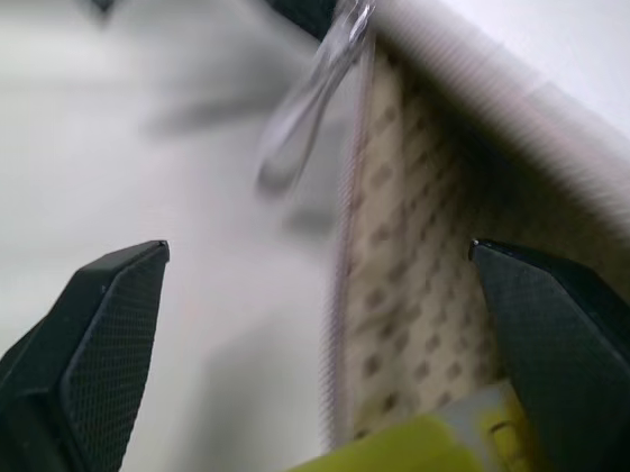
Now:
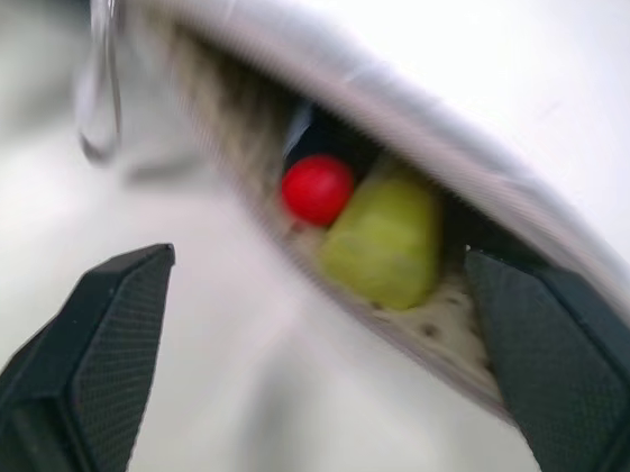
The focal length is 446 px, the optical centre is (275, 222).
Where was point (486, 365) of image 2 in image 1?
on the gripper
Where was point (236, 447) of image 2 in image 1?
out of view
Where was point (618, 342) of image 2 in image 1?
on the gripper
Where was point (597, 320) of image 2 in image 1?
on the gripper
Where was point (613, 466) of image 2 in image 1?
on the gripper
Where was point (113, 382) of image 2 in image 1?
on the gripper
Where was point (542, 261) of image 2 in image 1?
on the gripper
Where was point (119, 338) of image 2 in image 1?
on the gripper
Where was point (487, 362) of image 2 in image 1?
on the gripper
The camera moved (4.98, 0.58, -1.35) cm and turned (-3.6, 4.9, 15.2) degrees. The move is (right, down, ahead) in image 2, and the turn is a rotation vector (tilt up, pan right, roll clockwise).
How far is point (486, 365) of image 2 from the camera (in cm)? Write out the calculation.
Same point in image 1: it moves with the camera, so can't triangulate
Estimated depth: about 9.1 cm
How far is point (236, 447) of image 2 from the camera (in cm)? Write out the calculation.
Same point in image 1: out of view, so can't triangulate
Estimated depth: about 13.6 cm
